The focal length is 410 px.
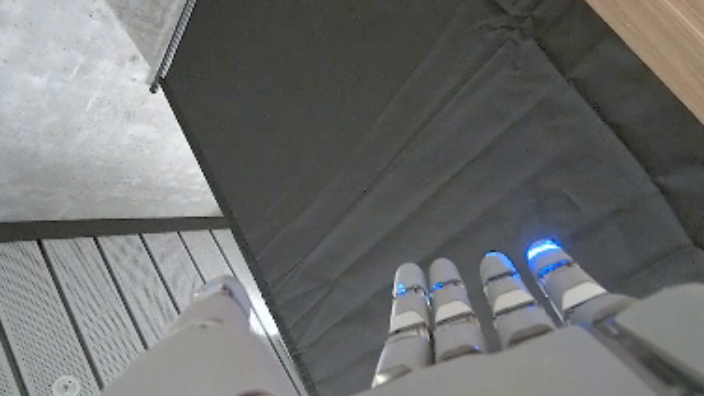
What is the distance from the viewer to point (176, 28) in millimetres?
1320

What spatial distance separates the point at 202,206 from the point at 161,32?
929mm

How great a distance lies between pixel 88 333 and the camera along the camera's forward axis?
1.375 m

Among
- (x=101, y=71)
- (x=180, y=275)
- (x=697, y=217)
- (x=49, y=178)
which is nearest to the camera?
(x=697, y=217)

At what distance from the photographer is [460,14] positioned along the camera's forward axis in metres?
0.764

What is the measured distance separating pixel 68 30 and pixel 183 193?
0.872 meters

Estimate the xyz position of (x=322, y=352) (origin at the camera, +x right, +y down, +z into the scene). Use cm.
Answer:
(-7.0, 32.9, 92.1)

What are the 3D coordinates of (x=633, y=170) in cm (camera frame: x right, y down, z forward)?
(41.4, -3.3, 62.2)

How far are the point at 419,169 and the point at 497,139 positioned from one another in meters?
0.152

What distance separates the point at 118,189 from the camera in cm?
165.9

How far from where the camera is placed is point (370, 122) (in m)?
0.873

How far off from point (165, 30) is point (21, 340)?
97.6 cm

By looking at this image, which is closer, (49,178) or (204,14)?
(204,14)

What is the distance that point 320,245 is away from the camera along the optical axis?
37.06 inches

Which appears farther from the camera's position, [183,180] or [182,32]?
[183,180]

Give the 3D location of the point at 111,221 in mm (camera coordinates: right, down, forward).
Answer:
(-1021, 98, 1742)

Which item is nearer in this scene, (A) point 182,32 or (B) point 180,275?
(A) point 182,32

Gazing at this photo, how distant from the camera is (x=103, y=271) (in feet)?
5.138

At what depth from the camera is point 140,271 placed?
1.680 metres

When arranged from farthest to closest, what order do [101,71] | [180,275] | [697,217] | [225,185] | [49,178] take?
[180,275]
[49,178]
[101,71]
[225,185]
[697,217]

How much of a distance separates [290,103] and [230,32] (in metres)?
0.299

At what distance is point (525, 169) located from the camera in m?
0.705

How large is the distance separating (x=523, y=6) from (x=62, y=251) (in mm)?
1636
